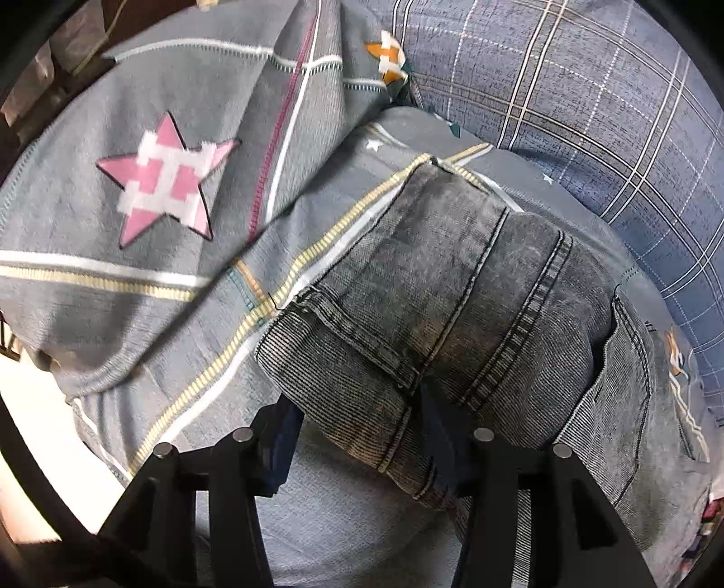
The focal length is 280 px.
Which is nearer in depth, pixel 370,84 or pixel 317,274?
Should be pixel 317,274.
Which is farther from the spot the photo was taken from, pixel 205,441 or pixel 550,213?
Pixel 550,213 is farther.
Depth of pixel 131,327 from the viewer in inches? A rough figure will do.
Pixel 131,327 sits about 5 inches away.
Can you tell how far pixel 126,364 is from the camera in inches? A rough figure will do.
5 inches or so.
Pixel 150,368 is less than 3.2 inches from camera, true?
No
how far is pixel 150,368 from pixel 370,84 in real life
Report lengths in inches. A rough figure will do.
Close to 12 inches.
